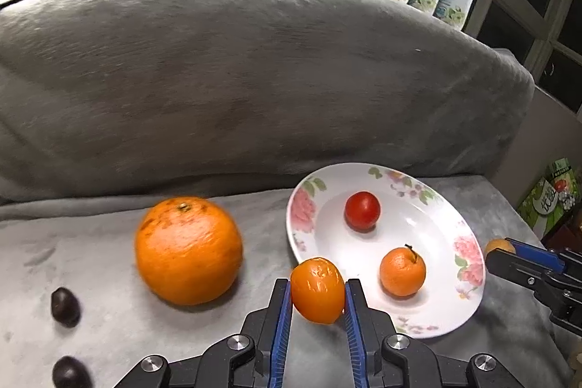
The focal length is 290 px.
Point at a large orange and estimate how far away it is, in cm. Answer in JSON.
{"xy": [188, 249], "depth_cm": 14.7}
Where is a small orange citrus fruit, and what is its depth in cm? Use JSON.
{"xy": [318, 290], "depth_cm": 11.2}
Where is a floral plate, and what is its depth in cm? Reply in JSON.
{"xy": [441, 314], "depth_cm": 19.1}
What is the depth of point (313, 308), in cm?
11.1
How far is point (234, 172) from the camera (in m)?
0.240
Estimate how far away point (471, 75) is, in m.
0.263
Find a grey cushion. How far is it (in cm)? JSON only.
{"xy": [207, 81], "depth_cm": 16.5}
